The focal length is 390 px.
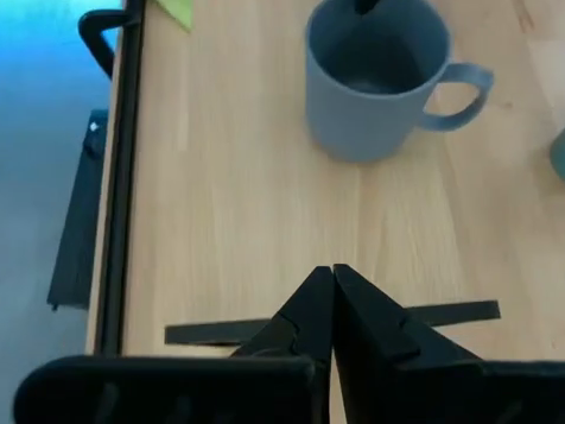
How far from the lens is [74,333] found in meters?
1.254

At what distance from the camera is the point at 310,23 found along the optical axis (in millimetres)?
337

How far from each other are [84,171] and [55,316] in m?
0.643

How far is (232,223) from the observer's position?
438 millimetres

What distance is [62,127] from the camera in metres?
1.534

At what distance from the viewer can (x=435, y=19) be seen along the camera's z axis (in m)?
0.326

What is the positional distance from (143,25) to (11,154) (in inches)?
50.28

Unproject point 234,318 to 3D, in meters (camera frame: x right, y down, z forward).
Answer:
(-0.050, 0.111, 0.400)

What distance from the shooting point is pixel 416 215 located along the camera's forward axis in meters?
0.435

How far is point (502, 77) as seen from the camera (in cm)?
49.6

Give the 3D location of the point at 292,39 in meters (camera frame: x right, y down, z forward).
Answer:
(0.014, -0.236, 0.528)

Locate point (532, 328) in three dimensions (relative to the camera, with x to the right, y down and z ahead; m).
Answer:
(0.261, 0.122, 0.388)

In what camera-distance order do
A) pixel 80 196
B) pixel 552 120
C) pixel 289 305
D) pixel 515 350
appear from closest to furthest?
pixel 289 305
pixel 515 350
pixel 552 120
pixel 80 196

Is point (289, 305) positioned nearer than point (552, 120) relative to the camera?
Yes

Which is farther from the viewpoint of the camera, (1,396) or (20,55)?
(20,55)

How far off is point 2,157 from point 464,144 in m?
1.657

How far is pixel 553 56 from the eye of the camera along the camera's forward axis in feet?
1.660

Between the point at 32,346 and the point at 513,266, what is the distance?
139.5 cm

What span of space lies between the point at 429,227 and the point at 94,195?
2.410 feet

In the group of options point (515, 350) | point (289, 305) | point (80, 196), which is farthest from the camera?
point (80, 196)

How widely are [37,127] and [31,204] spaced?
0.332 meters

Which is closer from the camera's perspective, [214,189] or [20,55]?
[214,189]

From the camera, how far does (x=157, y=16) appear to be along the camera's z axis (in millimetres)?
551
